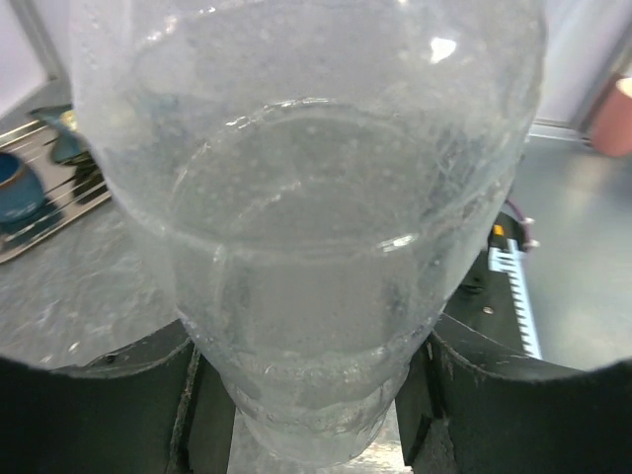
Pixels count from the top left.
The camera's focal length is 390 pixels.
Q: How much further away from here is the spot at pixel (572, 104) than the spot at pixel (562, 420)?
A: 24.9 inches
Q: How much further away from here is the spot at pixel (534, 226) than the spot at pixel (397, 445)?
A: 7.5 inches
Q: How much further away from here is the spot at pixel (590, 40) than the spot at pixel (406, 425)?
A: 19.2 inches
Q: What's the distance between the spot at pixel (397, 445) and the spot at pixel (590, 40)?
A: 26.0 inches
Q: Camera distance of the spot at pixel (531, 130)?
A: 27.0 inches
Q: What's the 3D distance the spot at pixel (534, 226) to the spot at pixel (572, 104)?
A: 11.8 inches
